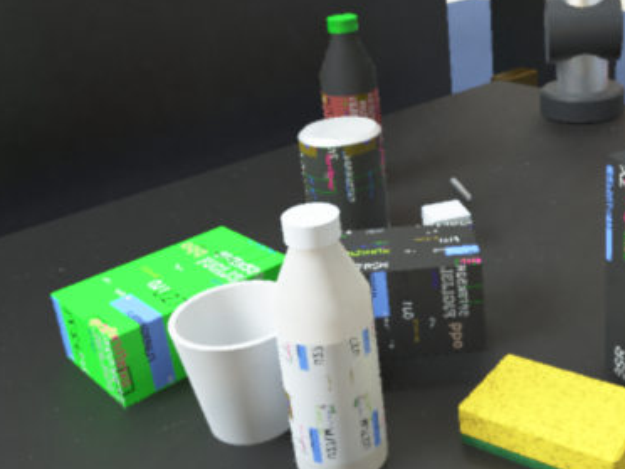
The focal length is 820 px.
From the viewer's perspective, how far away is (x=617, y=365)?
52.5cm

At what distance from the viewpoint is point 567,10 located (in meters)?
0.964

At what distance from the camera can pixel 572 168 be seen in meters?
0.867

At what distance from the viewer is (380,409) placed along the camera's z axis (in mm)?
474

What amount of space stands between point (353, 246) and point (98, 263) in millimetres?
307

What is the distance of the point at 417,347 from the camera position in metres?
0.578

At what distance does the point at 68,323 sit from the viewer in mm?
616

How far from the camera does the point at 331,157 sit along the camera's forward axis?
2.308 ft

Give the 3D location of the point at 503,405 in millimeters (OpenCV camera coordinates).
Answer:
(112, 101, 474)

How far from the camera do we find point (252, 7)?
110.5cm

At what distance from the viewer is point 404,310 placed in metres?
0.566

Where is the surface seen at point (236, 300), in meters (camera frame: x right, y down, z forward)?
(-0.049, 0.043, 0.552)

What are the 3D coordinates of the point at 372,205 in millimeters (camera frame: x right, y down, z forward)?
(54, -25, 728)
